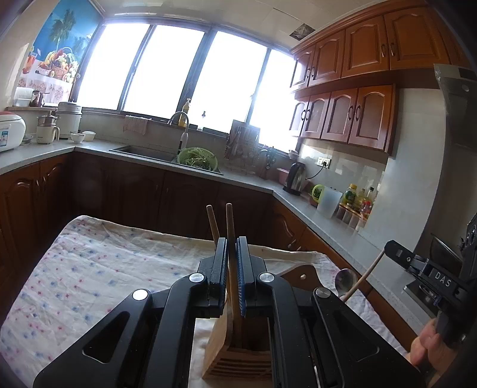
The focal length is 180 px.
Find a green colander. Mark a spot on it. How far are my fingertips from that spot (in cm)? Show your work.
Where the fingertips would meet: at (229, 243), depth ≈ 13.1 cm
Green colander: at (197, 158), depth ≈ 136.4 cm
Ahead = object depth - fingertip depth = 136.4 - 13.1 = 123.3 cm
Right of the fingertips ≈ -24.3 cm
Down from the fingertips ≈ -32.2 cm
Distance = √(ahead² + right² + down²) = √(123.3² + (-24.3)² + (-32.2)²) = 129.7 cm
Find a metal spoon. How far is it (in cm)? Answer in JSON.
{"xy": [344, 279], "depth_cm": 18.2}
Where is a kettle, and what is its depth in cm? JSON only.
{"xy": [294, 177], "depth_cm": 130.6}
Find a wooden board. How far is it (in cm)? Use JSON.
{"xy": [300, 274], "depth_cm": 17.2}
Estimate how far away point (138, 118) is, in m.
1.400
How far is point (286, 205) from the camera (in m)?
1.033
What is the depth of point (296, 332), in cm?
4.7
